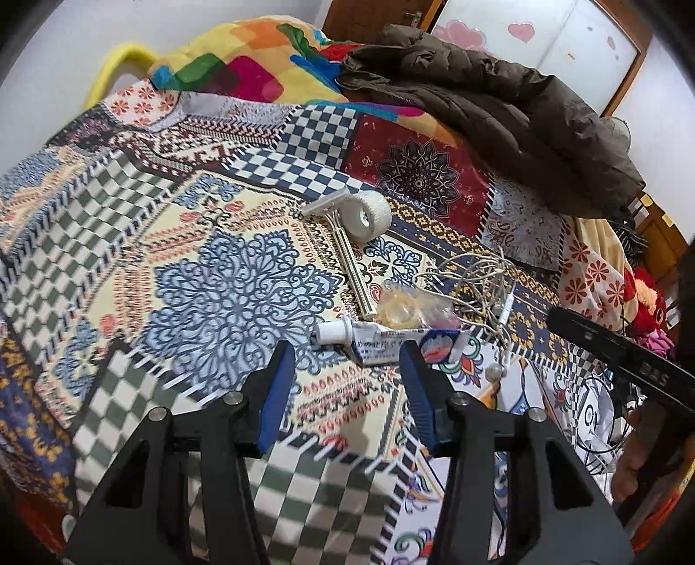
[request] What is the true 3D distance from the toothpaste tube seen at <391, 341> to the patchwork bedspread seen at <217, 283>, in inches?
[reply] 4.6 in
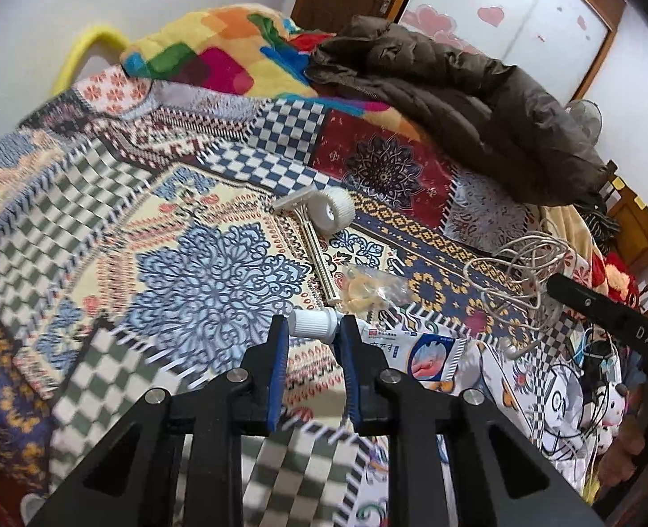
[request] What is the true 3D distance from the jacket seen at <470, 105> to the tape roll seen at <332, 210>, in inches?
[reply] 11.0 in
